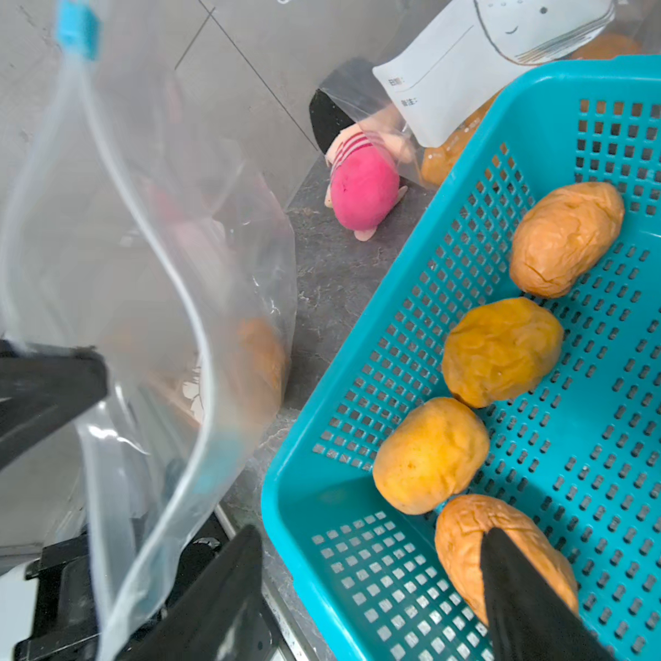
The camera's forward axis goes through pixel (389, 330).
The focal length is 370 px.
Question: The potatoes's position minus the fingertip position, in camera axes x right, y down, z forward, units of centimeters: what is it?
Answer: (8.4, -3.8, 15.4)

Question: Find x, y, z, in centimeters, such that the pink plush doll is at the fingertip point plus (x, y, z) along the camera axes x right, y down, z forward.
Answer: (-1.3, -18.7, 28.6)

